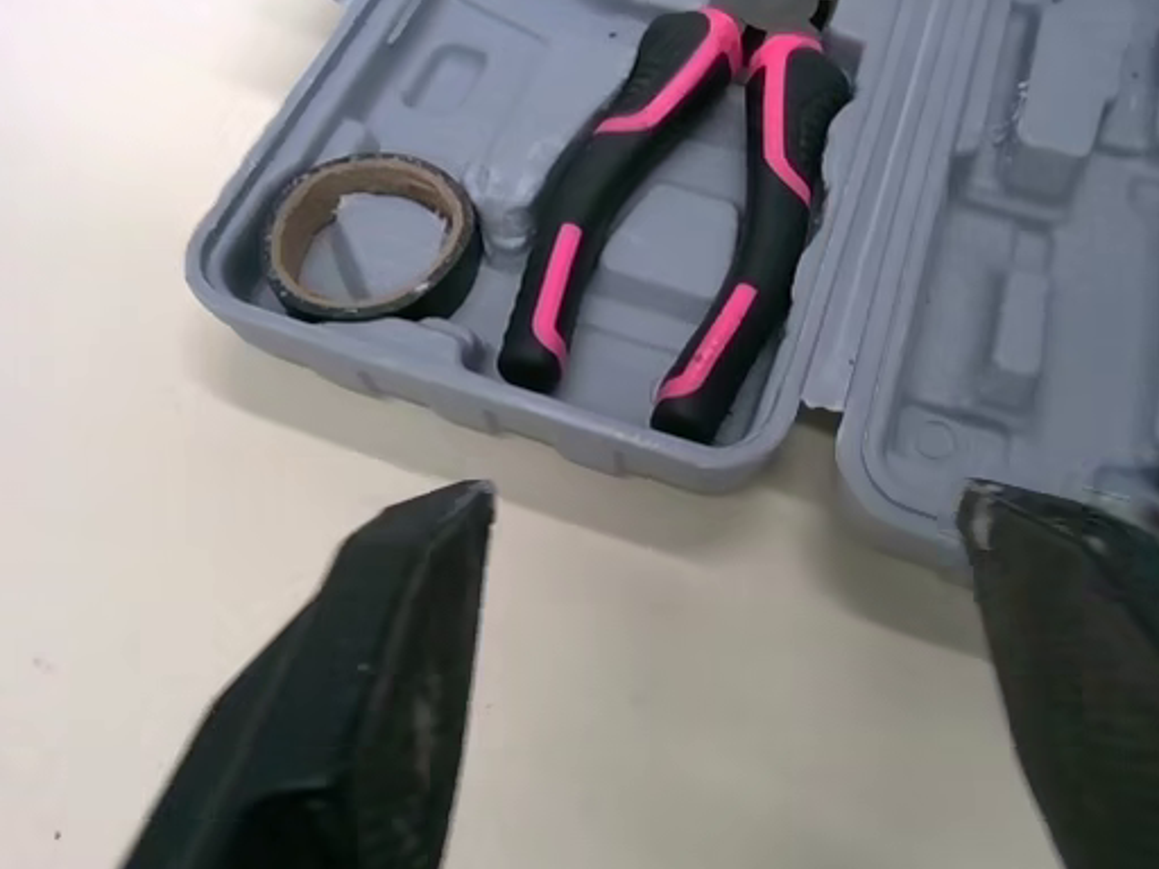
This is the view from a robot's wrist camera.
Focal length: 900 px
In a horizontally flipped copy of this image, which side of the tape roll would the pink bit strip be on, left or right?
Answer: Left.
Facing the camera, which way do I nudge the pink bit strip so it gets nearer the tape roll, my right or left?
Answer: Right.
